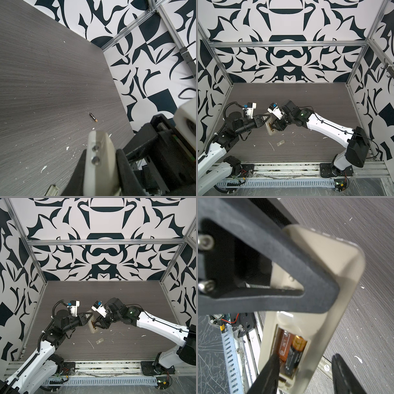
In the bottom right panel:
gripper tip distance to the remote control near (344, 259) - 2.8 in
